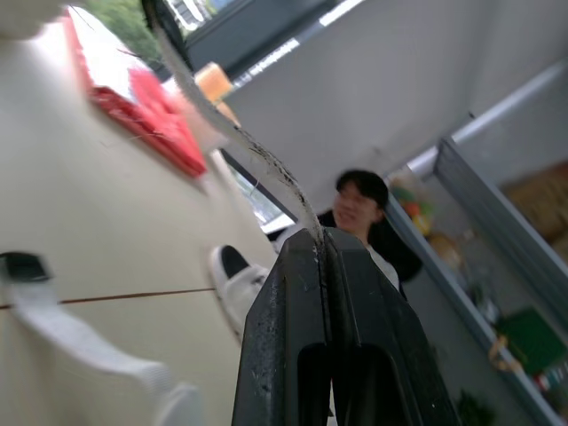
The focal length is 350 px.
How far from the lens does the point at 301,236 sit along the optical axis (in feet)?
0.278

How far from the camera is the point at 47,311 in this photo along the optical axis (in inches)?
6.65

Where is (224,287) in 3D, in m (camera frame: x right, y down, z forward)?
(-0.062, 0.076, 0.359)

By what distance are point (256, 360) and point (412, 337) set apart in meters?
0.027

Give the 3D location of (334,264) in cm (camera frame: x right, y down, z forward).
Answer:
(1.0, 1.1, 7.4)

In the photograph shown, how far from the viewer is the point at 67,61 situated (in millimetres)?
358

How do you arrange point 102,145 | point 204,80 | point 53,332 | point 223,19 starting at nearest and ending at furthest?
point 53,332, point 102,145, point 204,80, point 223,19

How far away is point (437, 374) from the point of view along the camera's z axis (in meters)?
0.058

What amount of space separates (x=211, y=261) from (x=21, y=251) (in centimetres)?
20.7

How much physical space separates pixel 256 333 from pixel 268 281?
1.4 centimetres

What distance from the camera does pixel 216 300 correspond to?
0.348 m

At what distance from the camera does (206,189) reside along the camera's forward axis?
1.721ft

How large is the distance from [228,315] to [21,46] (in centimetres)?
30.8

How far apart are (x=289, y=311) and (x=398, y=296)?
0.072 ft

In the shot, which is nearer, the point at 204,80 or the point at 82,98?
the point at 82,98

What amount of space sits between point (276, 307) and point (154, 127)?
1.316 ft

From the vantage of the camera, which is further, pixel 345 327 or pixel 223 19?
pixel 223 19

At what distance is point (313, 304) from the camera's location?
6.3 cm

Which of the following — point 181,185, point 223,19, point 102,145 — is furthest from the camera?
point 223,19

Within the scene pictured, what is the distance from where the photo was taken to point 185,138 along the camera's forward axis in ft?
1.659

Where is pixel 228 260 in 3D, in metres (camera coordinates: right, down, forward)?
(-0.065, 0.055, 0.404)

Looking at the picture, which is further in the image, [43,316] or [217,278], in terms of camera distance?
[217,278]

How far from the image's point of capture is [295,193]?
85 millimetres
